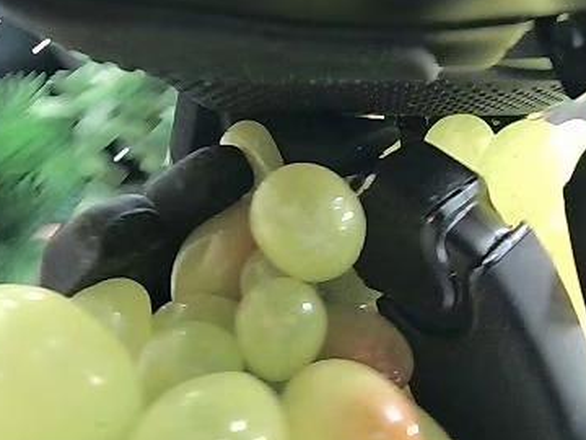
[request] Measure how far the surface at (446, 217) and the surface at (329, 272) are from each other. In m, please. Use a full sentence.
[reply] A string stretched from the surface at (446, 217) to the surface at (329, 272) would measure 0.023 metres.
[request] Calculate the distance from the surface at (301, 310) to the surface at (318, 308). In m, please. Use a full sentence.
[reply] A straight line from the surface at (301, 310) to the surface at (318, 308) would be 0.003 metres long.
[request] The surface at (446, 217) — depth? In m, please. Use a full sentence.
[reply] The surface at (446, 217) has a depth from the camera of 0.083 metres.
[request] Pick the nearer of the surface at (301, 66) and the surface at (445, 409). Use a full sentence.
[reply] Between the surface at (301, 66) and the surface at (445, 409), the lens is nearest to the surface at (301, 66).
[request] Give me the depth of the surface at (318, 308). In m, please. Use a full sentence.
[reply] The surface at (318, 308) sits 0.085 metres from the camera.
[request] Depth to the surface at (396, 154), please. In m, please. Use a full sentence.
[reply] The depth of the surface at (396, 154) is 0.092 metres.
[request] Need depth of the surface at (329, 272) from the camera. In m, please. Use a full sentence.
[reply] The surface at (329, 272) is at a depth of 0.084 metres.
